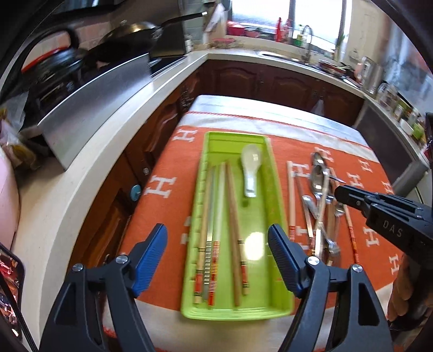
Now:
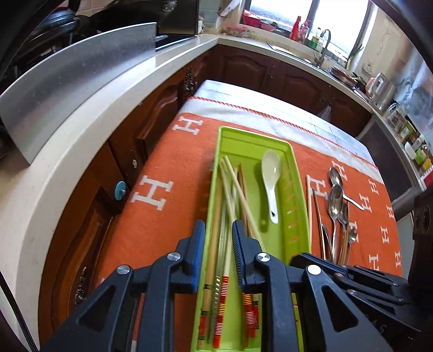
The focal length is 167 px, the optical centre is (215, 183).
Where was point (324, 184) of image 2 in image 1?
[308, 167]
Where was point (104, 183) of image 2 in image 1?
[122, 185]
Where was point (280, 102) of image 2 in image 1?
[269, 105]
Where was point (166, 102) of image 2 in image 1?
[167, 119]
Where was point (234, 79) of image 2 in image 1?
[227, 90]
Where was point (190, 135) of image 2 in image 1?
[187, 142]
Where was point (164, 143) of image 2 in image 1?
[167, 151]
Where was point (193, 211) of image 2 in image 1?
[191, 196]
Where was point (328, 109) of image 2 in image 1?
[321, 103]
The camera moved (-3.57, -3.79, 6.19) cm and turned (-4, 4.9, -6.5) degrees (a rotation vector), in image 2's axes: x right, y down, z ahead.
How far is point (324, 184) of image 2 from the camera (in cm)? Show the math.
In image 1: (308, 167)
Lens distortion: too large to triangulate
Depth ≈ 27.2 cm
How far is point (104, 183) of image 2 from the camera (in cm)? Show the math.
In image 1: (122, 185)
Lens distortion: too large to triangulate
Depth ≈ 21.6 cm
